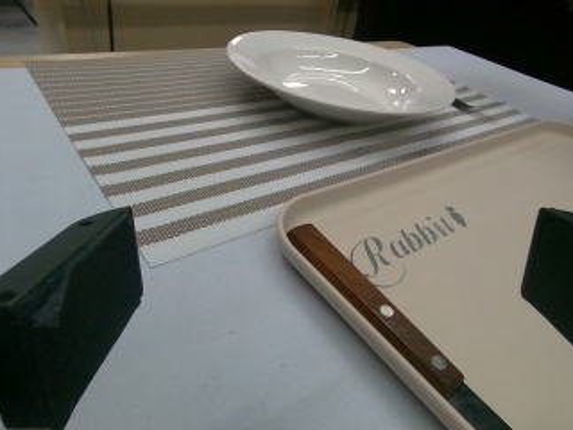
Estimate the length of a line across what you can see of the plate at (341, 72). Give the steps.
True size ≈ 19.8 cm
Opposite edges: (225, 50), (449, 106)
Size in pixels = √((449 - 225)² + (106 - 50)²) = 231 px
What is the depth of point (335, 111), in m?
0.306
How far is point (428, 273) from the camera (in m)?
0.203
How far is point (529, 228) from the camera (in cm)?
25.2
